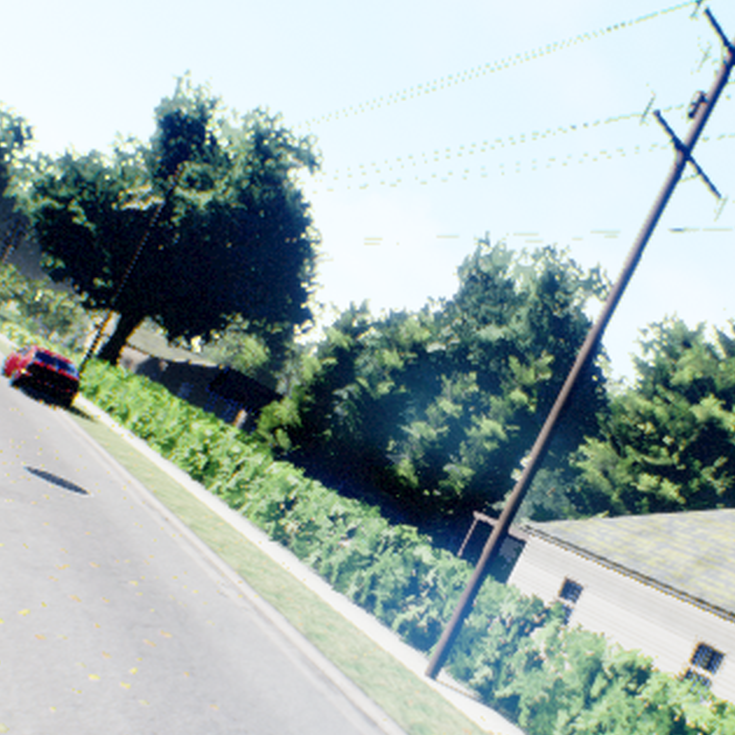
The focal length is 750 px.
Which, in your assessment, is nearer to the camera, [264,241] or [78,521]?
[78,521]

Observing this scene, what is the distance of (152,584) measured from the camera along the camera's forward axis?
942cm

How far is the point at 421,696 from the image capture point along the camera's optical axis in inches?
363

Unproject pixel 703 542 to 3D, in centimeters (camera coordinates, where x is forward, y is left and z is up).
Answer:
(2091, -1013, -524)

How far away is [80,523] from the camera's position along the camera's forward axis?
11015 mm

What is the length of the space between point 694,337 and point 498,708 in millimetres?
48185

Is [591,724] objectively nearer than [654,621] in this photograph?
Yes

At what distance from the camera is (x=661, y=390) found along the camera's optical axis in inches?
2024

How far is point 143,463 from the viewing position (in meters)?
21.7

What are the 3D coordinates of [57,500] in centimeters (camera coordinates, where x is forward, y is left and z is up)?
(1192, 470, -214)

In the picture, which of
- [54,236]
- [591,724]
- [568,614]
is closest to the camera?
[591,724]

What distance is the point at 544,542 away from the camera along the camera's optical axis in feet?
76.6

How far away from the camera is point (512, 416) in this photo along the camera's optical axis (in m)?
54.3

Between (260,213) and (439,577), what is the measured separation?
175ft

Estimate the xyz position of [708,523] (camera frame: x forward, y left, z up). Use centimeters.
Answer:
(2209, -1081, -493)

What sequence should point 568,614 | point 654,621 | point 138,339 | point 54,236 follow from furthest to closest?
1. point 138,339
2. point 54,236
3. point 568,614
4. point 654,621

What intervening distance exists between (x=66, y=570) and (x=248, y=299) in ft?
193

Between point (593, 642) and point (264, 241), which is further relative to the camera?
point (264, 241)

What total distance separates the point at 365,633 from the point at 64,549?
4860 mm

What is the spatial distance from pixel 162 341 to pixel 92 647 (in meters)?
78.1

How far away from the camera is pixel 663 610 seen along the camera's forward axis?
1880 centimetres

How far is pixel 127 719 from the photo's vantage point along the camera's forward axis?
528cm

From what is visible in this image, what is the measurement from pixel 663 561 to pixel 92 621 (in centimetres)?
1750
